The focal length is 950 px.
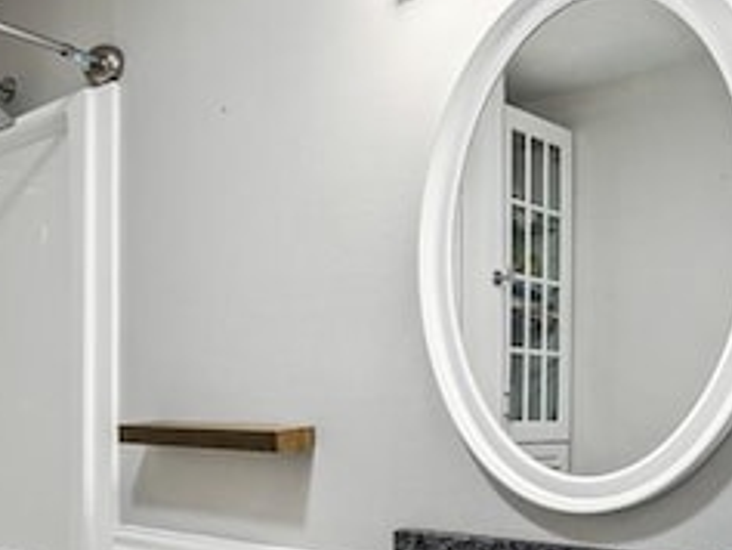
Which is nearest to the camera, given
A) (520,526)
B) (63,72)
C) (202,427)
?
(520,526)

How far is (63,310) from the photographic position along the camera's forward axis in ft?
7.06

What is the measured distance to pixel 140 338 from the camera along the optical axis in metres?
2.01

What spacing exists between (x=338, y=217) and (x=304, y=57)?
0.31m

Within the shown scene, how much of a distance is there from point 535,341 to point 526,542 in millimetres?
294

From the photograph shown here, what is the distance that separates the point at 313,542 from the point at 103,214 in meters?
0.91

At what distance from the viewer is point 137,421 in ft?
6.54

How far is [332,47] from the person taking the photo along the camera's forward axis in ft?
5.68

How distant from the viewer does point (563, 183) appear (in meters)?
1.47

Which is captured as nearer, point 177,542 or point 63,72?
point 177,542

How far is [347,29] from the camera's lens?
5.63ft

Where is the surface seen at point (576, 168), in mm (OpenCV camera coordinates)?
(287, -143, 1463)

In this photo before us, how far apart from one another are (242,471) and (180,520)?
221 millimetres

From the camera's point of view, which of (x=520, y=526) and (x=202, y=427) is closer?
(x=520, y=526)

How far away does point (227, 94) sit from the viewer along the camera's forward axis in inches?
74.5

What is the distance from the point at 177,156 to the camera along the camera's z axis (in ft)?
6.47

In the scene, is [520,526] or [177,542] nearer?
[520,526]

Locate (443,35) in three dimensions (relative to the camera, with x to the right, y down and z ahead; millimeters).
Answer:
(107, -366, 1594)

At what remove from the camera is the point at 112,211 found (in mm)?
2090

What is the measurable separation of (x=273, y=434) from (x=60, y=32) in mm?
1241

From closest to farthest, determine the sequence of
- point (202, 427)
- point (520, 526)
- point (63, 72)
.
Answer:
point (520, 526)
point (202, 427)
point (63, 72)

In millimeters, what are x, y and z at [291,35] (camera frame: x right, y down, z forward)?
(-146, -426, 1794)

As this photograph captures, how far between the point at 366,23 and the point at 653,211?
0.60m
